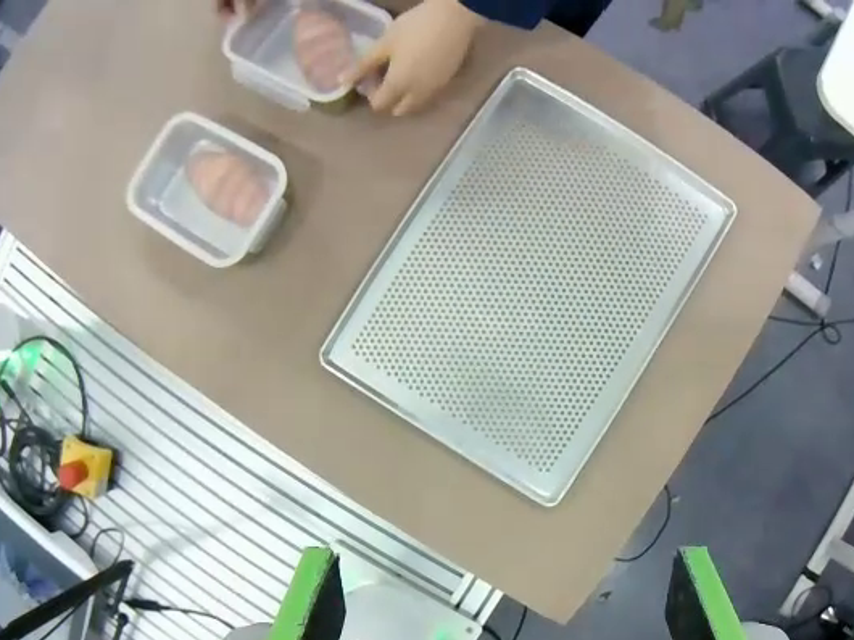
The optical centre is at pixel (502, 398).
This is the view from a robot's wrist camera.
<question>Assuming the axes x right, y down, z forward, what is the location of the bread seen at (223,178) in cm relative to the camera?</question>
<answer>-30.7, -24.2, 56.1</answer>
